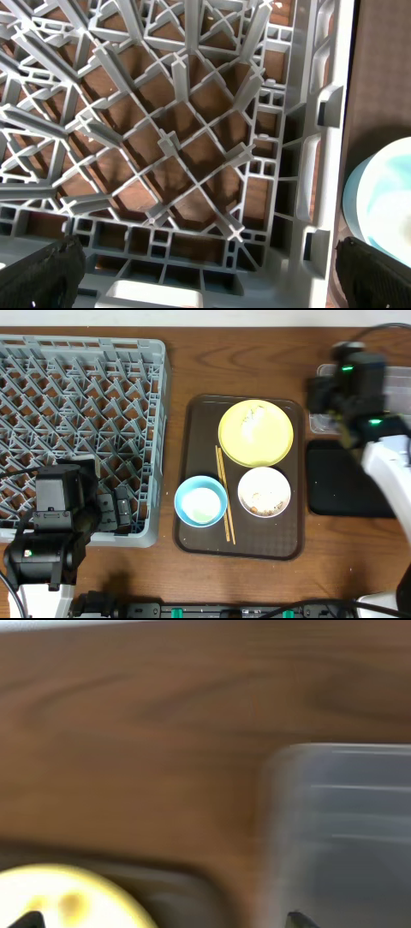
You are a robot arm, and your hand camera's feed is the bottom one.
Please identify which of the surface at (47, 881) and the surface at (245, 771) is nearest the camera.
Looks like the surface at (47, 881).
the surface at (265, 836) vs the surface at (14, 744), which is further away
The surface at (14, 744) is farther.
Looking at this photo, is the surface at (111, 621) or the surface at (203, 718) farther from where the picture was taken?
Probably the surface at (111, 621).
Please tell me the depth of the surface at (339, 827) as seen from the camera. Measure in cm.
Depth: 29 centimetres.
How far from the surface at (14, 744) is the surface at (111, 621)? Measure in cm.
Somewhere around 15 centimetres.
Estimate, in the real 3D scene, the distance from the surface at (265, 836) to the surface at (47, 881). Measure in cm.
That's roughly 15 centimetres.
